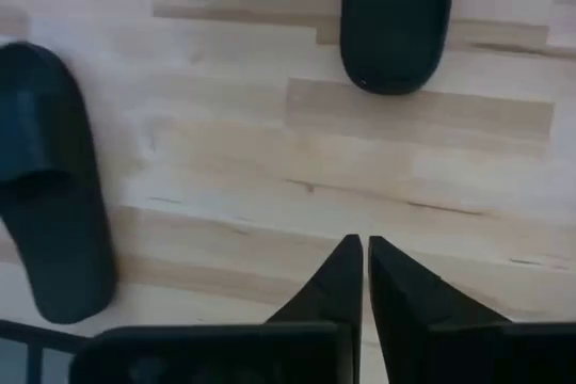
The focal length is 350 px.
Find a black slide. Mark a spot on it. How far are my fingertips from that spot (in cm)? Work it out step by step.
Where the fingertips would meet: pixel (373, 251), depth ≈ 10.9 cm
Black slide: pixel (53, 213), depth ≈ 31.4 cm
Forward = object depth - fingertip depth = 31.4 - 10.9 = 20.5 cm
Right of the fingertips ≈ -27.1 cm
Down from the fingertips ≈ 0.1 cm
Straight-line distance = √(forward² + right² + down²) = √(20.5² + (-27.1)² + 0.1²) = 34.0 cm
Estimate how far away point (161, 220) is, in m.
0.334
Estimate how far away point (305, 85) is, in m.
0.303
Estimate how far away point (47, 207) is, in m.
0.312
